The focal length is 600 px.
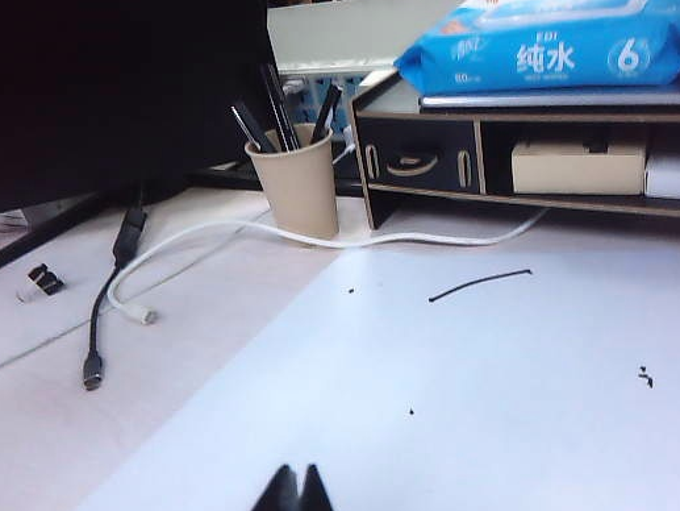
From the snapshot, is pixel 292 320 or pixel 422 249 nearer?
pixel 292 320

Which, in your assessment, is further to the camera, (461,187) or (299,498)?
(461,187)

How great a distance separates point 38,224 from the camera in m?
0.68

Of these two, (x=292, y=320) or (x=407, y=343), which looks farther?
(x=292, y=320)

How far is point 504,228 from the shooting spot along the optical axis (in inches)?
19.52

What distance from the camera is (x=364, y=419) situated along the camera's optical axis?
1.112ft

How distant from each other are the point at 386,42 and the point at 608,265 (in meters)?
0.39

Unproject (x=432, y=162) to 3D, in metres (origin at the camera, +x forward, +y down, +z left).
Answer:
(0.461, -0.072, -0.072)

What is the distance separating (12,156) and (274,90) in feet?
0.88

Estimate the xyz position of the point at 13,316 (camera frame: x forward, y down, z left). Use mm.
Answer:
(522, 52, 277)

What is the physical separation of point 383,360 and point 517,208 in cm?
21.7

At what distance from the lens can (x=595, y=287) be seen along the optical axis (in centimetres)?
40.4

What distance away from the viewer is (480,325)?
1.283 ft

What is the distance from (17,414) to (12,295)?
0.19 meters

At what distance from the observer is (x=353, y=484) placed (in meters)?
0.30

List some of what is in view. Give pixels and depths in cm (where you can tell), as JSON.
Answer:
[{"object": "cup", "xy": [301, 196], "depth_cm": 50.6}, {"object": "white sheet", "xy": [457, 415], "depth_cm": 32.9}, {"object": "white cable", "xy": [178, 237]}]

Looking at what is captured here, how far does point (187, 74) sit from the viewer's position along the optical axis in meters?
0.57

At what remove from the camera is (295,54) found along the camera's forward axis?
2.547ft
